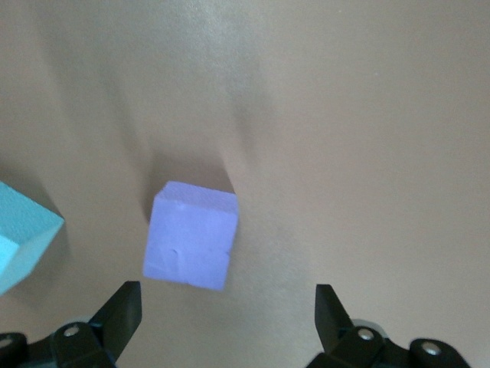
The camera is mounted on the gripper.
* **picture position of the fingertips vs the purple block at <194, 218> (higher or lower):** Lower.
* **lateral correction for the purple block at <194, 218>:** Left.
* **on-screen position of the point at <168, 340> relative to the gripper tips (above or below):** Below.
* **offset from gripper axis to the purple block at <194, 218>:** 1.0 in left and 1.5 in up.
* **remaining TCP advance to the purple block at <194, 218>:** 1.7 in.
